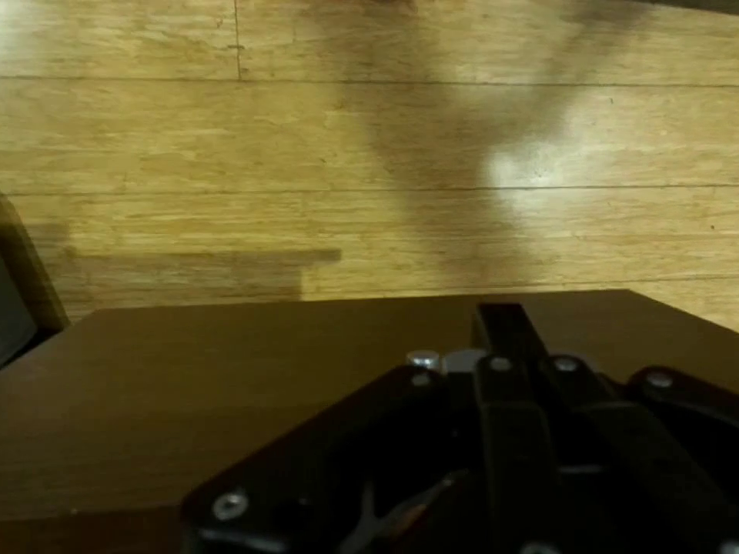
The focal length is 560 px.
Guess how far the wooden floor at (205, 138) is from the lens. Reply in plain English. Roughly 0.717m.
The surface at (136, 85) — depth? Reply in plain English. 0.696m or so.
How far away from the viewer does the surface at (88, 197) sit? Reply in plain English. 0.721m.
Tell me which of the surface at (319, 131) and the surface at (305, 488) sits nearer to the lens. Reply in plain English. The nearer one is the surface at (305, 488).
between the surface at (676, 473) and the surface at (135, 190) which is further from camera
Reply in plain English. The surface at (135, 190), by depth.
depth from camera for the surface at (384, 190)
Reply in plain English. Depth: 0.750m.
